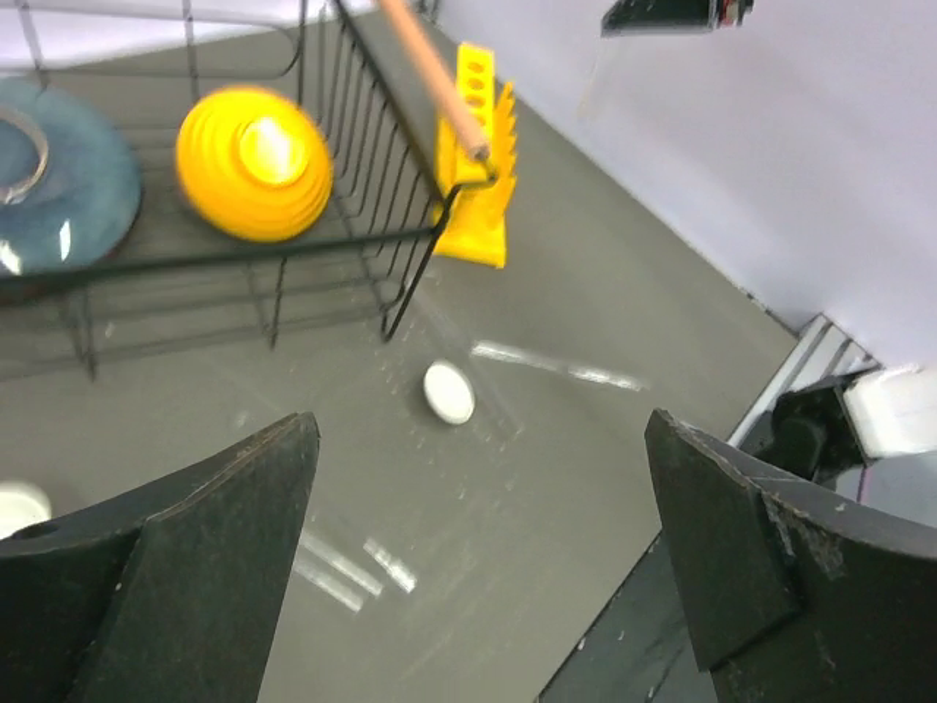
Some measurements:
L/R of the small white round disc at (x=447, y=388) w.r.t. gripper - Left
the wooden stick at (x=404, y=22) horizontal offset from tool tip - Left: 5.7 cm
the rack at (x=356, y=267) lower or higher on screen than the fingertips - Higher
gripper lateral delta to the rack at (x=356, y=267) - Left: 11.5 cm
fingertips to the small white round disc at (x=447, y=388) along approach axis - 20.1 cm
